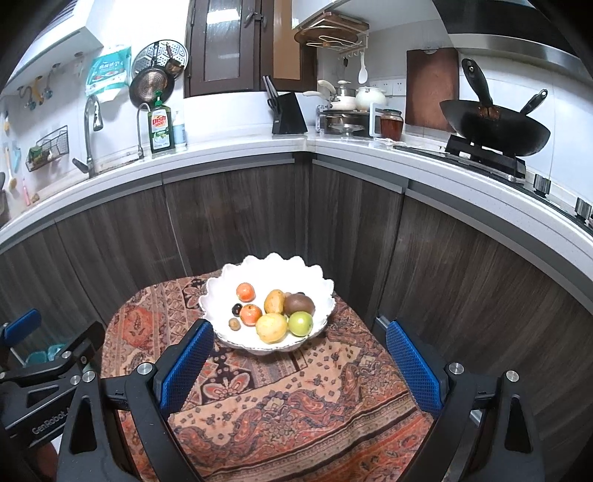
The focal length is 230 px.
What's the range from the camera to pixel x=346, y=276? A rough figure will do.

25 in

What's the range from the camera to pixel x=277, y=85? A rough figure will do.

41 in

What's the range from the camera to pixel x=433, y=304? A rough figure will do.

15 in

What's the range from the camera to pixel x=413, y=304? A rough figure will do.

17 in

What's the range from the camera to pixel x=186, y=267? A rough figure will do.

27 in

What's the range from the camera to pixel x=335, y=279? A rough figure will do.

28 in

